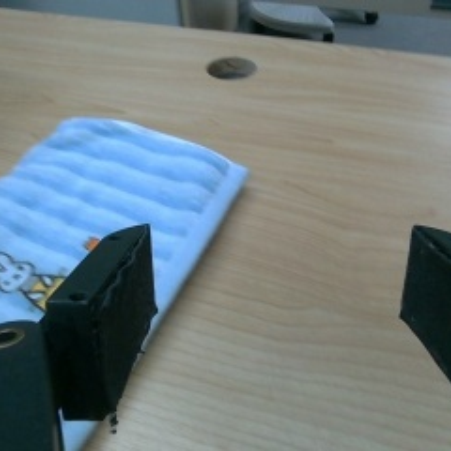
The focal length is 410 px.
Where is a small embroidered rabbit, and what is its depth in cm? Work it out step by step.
Pixel: (15, 277)
Opposite edges: (12, 291), (27, 261)
Apparent size = √((27 − 12)² + (291 − 261)²) = 34 px
Actual size ≈ 1.7 cm
Depth = focal length × actual size / apparent size = 410 × 1.7 / 34 = 20.5 cm
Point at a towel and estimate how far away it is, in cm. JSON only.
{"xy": [113, 175], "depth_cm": 25.9}
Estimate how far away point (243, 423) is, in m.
0.171
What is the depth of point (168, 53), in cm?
42.4
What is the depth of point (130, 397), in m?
0.179
